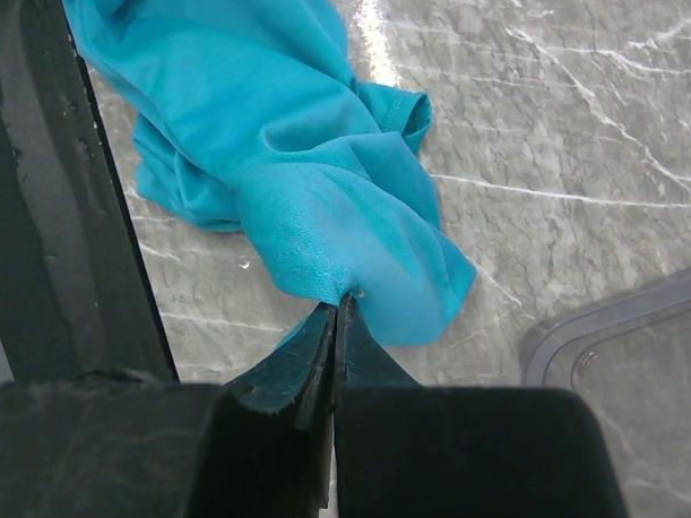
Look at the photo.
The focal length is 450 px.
The spot at pixel (615, 208) vs the spot at pixel (214, 145), which is nearer the lens?
[A] the spot at pixel (214, 145) [B] the spot at pixel (615, 208)
Answer: [A] the spot at pixel (214, 145)
Which one is farther, camera-wise: the spot at pixel (193, 98) or the spot at pixel (425, 462)?
[A] the spot at pixel (425, 462) [B] the spot at pixel (193, 98)
Answer: [B] the spot at pixel (193, 98)
From this vantage point, how far off is the spot at pixel (339, 76)?
[A] 12.4 cm [B] 55.0 cm [C] 115.5 cm [D] 26.2 cm
Answer: [D] 26.2 cm
